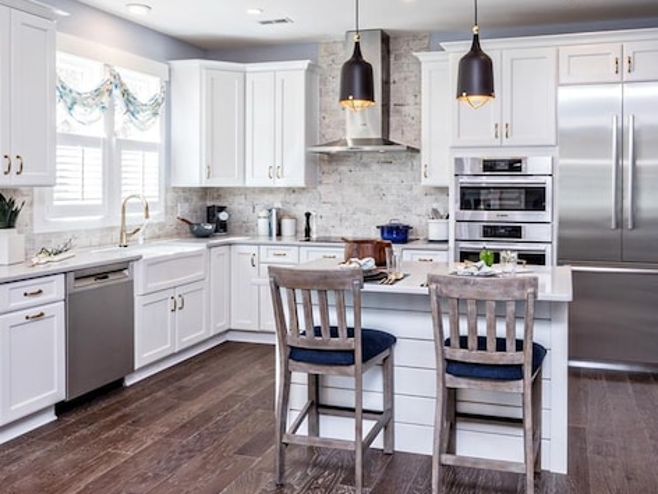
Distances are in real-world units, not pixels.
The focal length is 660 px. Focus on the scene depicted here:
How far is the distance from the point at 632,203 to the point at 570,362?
128 cm

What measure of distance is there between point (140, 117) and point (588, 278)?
3.76 metres

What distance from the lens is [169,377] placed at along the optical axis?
4.84 meters

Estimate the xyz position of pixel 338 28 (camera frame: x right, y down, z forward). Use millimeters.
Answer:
(78, -1852, 5602)

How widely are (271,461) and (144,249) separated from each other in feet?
7.97

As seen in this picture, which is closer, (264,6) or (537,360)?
(537,360)

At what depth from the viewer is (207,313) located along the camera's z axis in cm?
553

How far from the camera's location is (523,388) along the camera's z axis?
2.70 meters

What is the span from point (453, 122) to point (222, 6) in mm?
1952

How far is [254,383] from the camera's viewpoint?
467 centimetres

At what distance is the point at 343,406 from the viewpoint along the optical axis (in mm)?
3508

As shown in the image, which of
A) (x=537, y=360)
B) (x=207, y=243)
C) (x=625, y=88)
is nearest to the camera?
(x=537, y=360)

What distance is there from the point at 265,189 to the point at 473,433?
12.2 feet

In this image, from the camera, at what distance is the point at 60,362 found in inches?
154

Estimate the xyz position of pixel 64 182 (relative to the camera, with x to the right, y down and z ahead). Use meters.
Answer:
(-1.89, -0.46, 4.82)

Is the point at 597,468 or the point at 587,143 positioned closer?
the point at 597,468

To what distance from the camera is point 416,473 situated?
3.14 m

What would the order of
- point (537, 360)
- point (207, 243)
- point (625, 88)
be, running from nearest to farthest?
1. point (537, 360)
2. point (625, 88)
3. point (207, 243)

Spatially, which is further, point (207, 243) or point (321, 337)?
point (207, 243)

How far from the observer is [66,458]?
11.1 feet

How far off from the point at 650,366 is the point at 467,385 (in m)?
2.69

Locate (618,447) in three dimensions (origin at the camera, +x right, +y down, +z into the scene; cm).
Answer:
(151, 104, 342)

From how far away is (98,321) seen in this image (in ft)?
13.8
